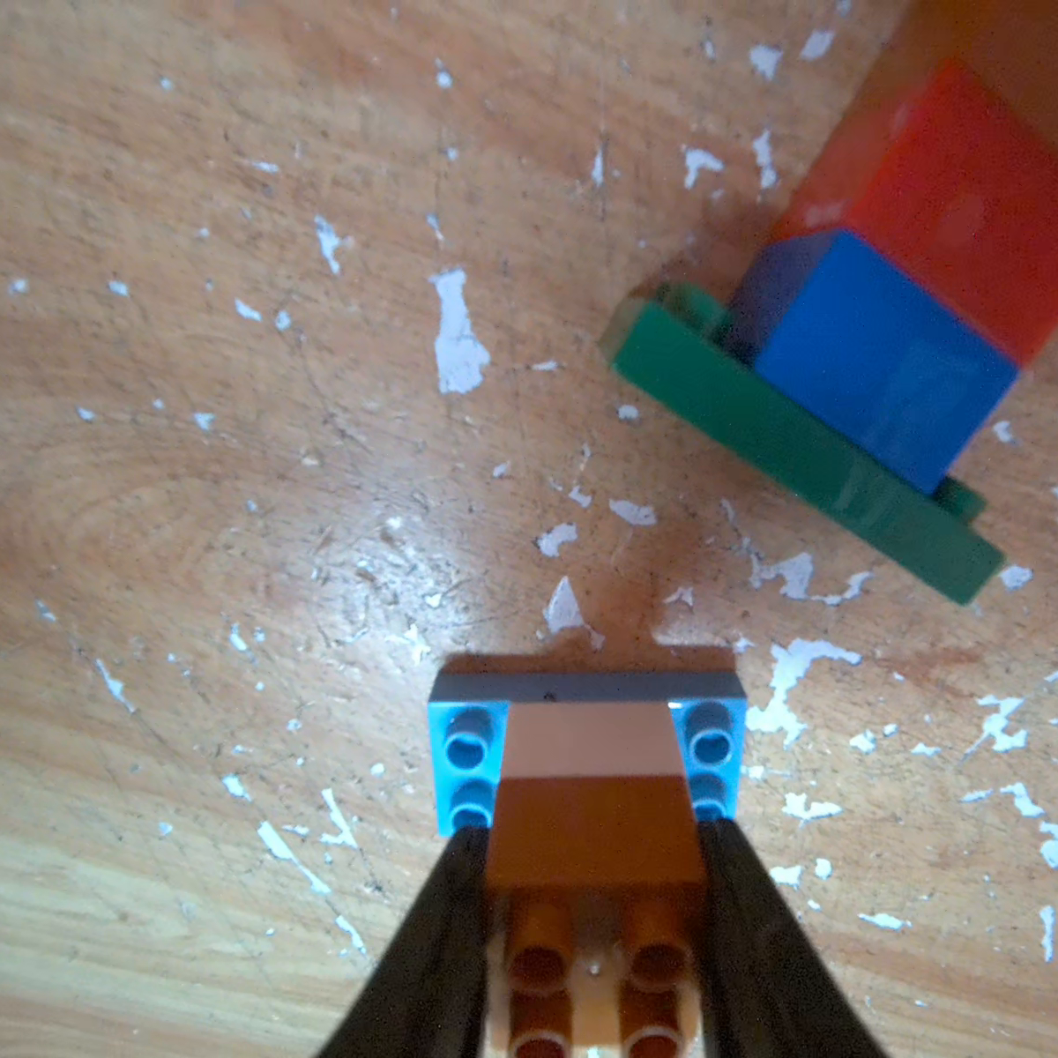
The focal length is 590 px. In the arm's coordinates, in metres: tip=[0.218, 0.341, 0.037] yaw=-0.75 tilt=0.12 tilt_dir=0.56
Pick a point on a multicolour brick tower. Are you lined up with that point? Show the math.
Multicolour brick tower: pixel (939, 273)
Spot straight below the gripper: (599, 853)
Error right in the picture ≈ 0.038 m
Error up in the picture ≈ 0.081 m
Picture right, in the arm's axes = (cos(yaw), sin(yaw)) = (cos(-0.75), sin(-0.75)) = (0.732, -0.682)
Picture up, in the arm's axes = (-sin(yaw), cos(yaw)) = (0.682, 0.732)
Move = error right × picture right + error up × picture up = 0.038 × (0.732, -0.682) + 0.081 × (0.682, 0.732) = (0.083, 0.033) m
Target = tip + move = (0.218, 0.341) + (0.083, 0.033) = (0.301, 0.374) m
Distance to move = √(0.083² + 0.033²) = 0.089 m
Lined up (within 0.02 m)? 0.089 ≥ 0.02, so no
